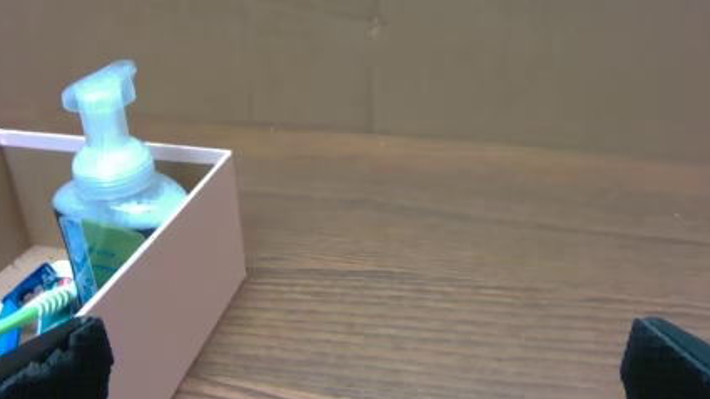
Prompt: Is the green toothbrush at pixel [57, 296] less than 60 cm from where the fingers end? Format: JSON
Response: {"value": true}

